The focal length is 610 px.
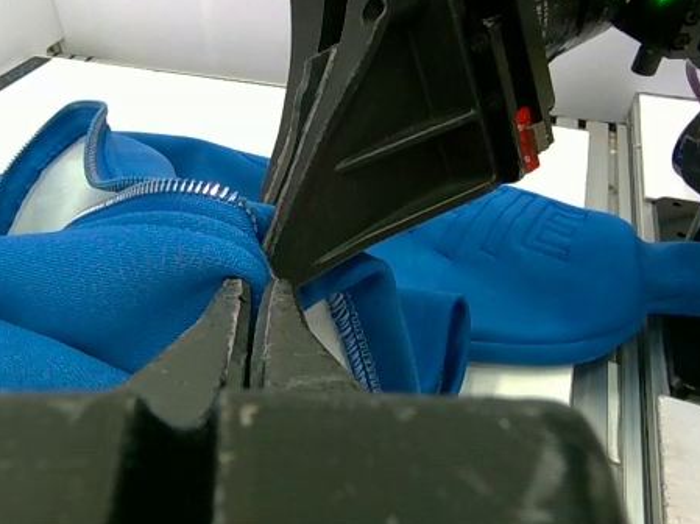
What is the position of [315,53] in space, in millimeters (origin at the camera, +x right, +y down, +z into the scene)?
(-11, -66, 189)

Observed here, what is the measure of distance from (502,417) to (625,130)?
0.70m

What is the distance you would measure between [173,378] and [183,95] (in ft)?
2.16

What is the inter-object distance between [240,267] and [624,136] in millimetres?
606

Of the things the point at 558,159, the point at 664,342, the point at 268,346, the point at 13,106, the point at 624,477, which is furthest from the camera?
the point at 13,106

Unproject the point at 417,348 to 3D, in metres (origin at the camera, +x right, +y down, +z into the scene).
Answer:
(0.038, 0.050, 0.365)

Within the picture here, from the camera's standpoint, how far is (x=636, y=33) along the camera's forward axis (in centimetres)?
26.2

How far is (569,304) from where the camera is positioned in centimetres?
41.8

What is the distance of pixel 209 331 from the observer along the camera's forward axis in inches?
4.17

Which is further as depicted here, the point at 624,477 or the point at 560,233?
the point at 560,233

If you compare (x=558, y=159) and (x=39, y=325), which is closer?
(x=39, y=325)

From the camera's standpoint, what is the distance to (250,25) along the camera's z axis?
2.400ft

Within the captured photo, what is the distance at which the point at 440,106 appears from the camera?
0.19 m

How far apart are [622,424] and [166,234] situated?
0.33 metres

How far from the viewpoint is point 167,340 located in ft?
0.51

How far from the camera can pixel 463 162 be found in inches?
7.63

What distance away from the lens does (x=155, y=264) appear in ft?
0.49

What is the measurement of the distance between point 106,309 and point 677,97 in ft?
2.25

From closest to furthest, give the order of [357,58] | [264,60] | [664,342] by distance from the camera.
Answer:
1. [357,58]
2. [664,342]
3. [264,60]

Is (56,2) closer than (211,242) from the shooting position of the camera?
No

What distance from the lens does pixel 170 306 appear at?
5.96 inches

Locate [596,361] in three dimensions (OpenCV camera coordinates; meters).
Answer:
(0.160, 0.064, 0.422)

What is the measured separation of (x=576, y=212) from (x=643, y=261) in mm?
59
